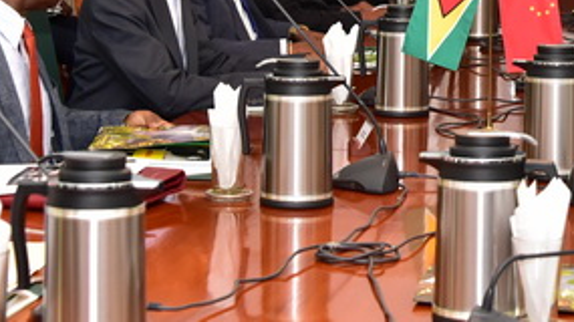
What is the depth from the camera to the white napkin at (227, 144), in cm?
252.3
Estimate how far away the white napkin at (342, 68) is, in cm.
350.6
